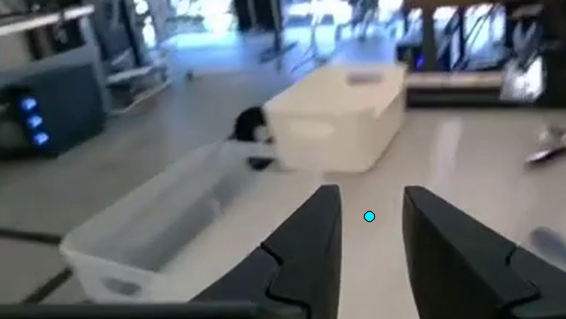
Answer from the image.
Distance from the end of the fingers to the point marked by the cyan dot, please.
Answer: approximately 0.392 m
